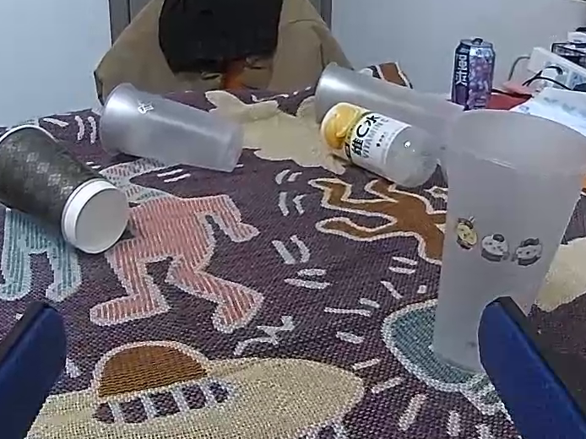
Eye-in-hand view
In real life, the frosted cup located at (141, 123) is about 16.5cm long.
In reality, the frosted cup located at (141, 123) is 7.1cm wide.
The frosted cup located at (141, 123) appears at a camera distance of 57.0cm.
